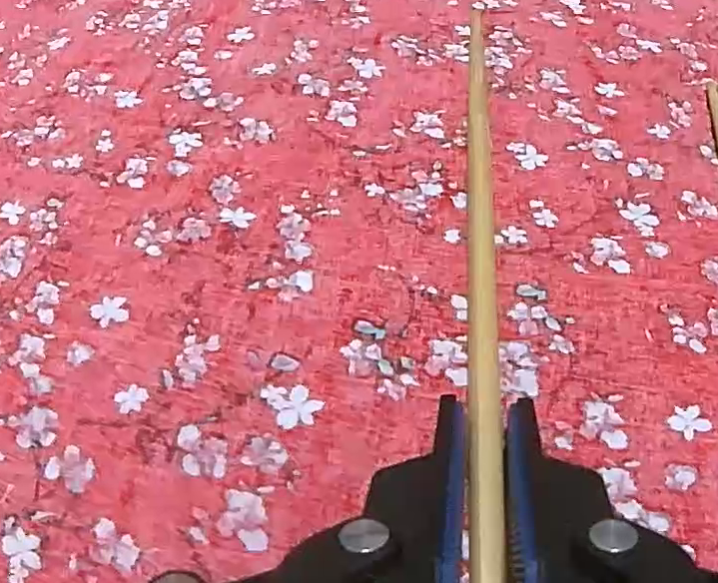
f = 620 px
The red flowered cloth @ (x=88, y=269) is at a depth of 6.2 inches.
As far as I can tell, the spot at pixel (x=217, y=399) is 5.3 inches from the camera.
Along the camera's viewing axis, the spot at pixel (x=545, y=541) is 3.0 inches out.
The distance from the camera to the spot at pixel (x=340, y=223) comes out to 6.5 inches.
